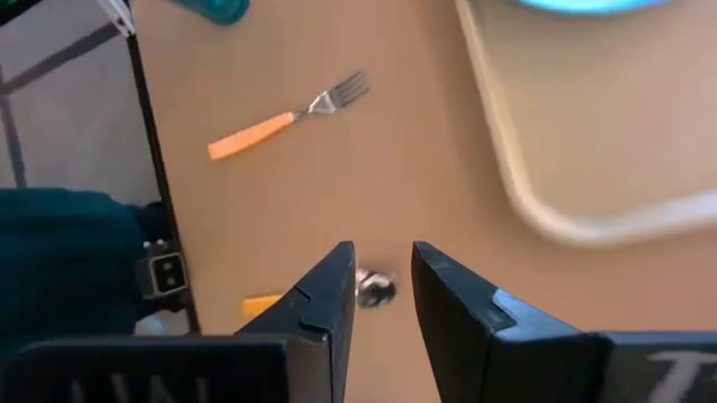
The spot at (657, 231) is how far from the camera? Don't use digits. thirty centimetres
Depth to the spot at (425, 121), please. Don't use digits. thirty-six centimetres
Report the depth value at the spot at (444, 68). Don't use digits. thirty-five centimetres
